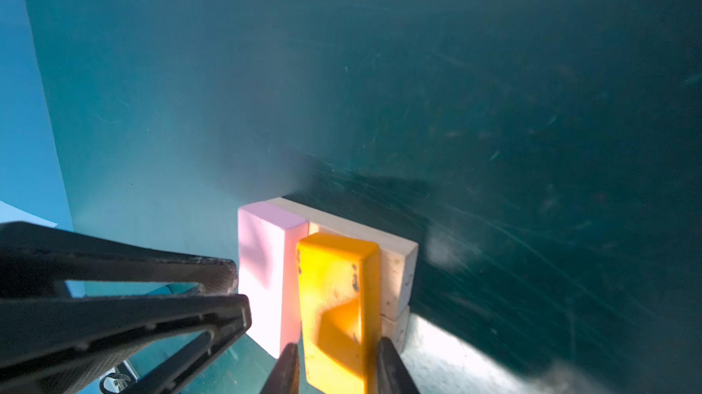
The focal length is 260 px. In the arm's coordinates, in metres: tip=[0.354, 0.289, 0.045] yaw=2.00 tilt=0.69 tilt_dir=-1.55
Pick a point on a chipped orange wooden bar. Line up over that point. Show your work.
Chipped orange wooden bar: pixel (338, 314)
Spot straight below the gripper: (329, 353)
Offset right in the picture ≈ 0.004 m
Offset up in the picture ≈ 0.017 m
Picture right, in the arm's axes = (cos(yaw), sin(yaw)) = (cos(2.00), sin(2.00)) = (-0.416, 0.909)
Picture up, in the arm's axes = (-sin(yaw), cos(yaw)) = (-0.909, -0.416)
Move = offset right × picture right + offset up × picture up = 0.004 × (-0.416, 0.909) + 0.017 × (-0.909, -0.416) = (-0.017, -0.003) m
Target = tip + move = (0.354, 0.289) + (-0.017, -0.003) = (0.337, 0.286) m
Length of the move = √((-0.017)² + (-0.003)²) = 0.017 m
Lined up before the move (within 0.02 m)? 0.017 < 0.02, so yes
